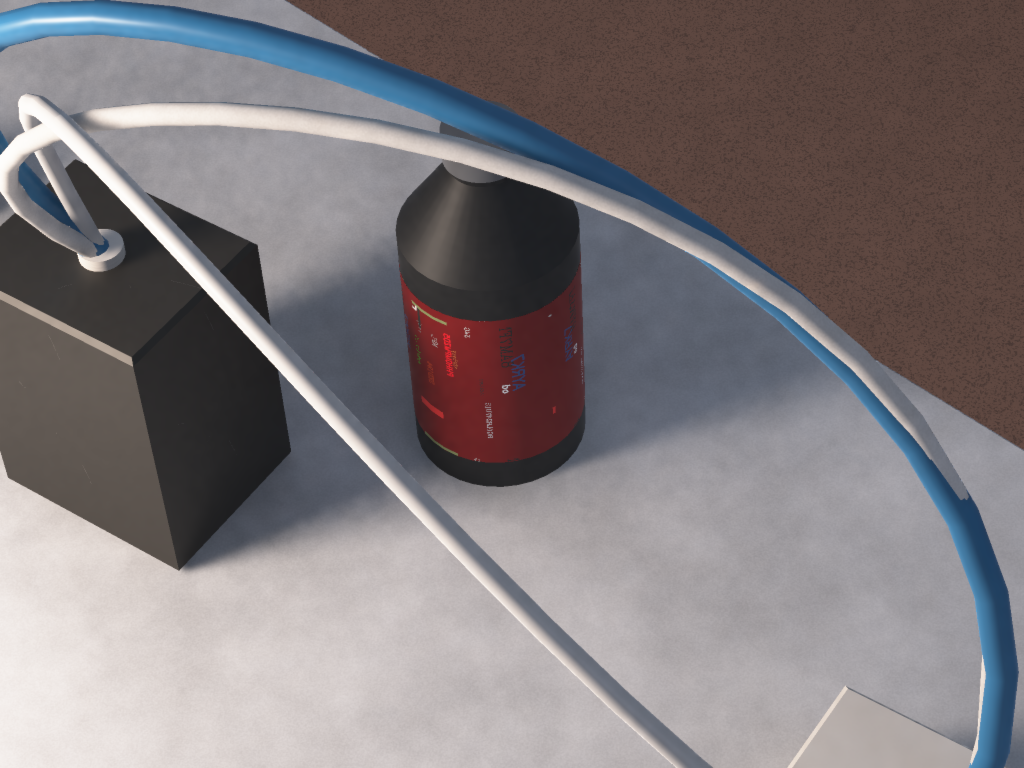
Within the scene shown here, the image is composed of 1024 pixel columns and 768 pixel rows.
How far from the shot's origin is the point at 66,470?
3.245ft

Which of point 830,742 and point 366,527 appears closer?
point 830,742

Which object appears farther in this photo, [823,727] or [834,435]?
[834,435]

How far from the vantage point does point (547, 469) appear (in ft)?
3.328

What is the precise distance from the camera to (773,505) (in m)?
1.001

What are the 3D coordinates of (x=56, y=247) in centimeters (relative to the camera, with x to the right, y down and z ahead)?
(-16.8, -5.0, 94.2)

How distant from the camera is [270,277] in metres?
1.098

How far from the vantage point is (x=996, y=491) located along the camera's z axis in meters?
1.001

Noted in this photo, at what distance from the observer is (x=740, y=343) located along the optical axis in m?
1.060

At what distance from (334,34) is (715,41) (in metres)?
0.967

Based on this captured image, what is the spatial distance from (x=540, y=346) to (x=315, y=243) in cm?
18.5

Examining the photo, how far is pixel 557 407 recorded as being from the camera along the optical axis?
3.256 feet

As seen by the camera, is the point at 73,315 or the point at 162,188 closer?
the point at 73,315

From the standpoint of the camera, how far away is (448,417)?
991mm

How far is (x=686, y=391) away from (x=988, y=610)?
0.884ft

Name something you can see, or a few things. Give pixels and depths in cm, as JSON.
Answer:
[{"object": "bottle", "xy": [493, 322], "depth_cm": 94.3}]

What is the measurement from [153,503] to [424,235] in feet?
0.480

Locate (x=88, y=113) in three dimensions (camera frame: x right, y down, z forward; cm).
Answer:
(-13.1, -8.4, 78.8)
